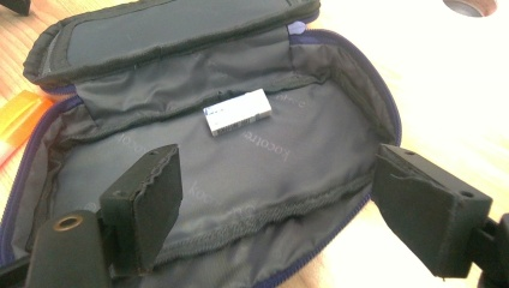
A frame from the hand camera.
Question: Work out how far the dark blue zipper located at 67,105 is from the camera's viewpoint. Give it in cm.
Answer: 17.0 centimetres

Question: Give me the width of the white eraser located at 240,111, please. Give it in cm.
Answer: 1.9 centimetres

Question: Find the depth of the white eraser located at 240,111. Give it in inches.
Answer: 6.8 inches

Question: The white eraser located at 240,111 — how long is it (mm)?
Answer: 42 millimetres

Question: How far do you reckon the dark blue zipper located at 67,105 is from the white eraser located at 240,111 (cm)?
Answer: 11.4 centimetres

